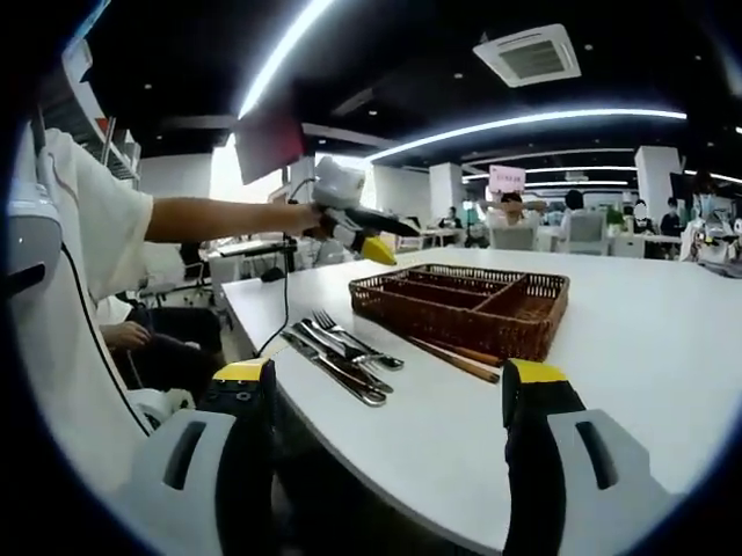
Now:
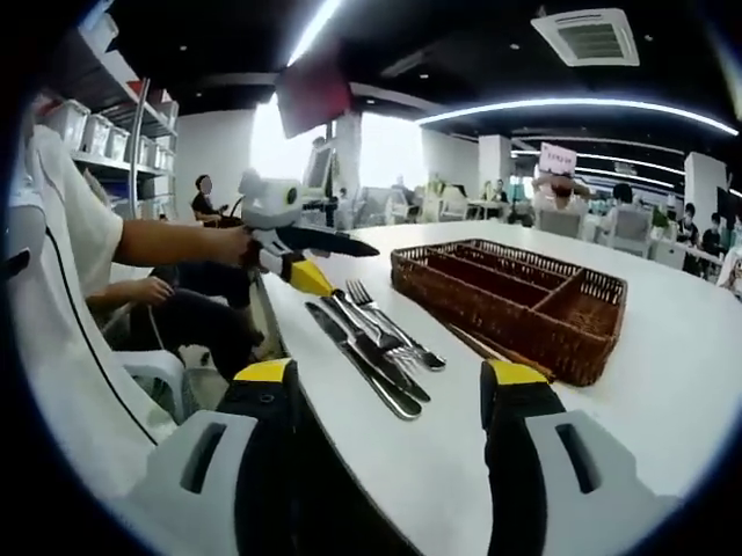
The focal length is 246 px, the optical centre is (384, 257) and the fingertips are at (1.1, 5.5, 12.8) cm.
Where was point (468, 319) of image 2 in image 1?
[422, 328]
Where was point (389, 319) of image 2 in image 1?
[353, 336]
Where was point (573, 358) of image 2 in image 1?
[515, 345]
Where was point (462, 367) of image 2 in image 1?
[418, 366]
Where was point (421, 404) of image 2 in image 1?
[385, 394]
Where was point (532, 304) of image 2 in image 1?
[473, 306]
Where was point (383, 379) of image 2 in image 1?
[351, 380]
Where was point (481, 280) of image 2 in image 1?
[431, 296]
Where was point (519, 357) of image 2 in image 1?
[470, 352]
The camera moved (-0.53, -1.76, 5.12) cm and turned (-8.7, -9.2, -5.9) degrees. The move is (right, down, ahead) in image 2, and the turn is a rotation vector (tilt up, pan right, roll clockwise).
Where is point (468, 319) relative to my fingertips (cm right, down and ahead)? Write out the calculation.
Match in image 1: (422, 328)
Lens distortion: small
With the camera's turn undone = (422, 328) rotated by (8.7, 9.2, 5.9) degrees = (456, 296)
Parallax in y = 296 - 319 = -23 px
Pixels from centre = 296 - 257 = 39 px
Depth = (focal length * move down - pixels from centre * move ahead) / parallax = (246 * (-1.76) - 39 * 5.12) / (-23) = (-432.96 - 199.68) / (-23) = -632.64 / (-23) = 27.5 cm
Right of the camera: about 10.1 cm
Down from the camera: about 7.4 cm
From the fingertips = (right, down, depth) - fingertips = (10.1, 7.4, 27.5) - (1.1, 5.5, 12.8) = (9.0, 1.9, 14.7) cm
Would the fingertips close on that exact spot? no
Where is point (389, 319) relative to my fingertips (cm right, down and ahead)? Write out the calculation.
Match in image 1: (353, 336)
Lens distortion: too large to triangulate
Depth: about 29.3 cm
Right of the camera: about 0.6 cm
Down from the camera: about 7.6 cm
From the fingertips = (right, down, depth) - fingertips = (0.6, 7.6, 29.3) - (1.1, 5.5, 12.8) = (-0.5, 2.1, 16.5) cm
Would the fingertips close on that exact spot? no
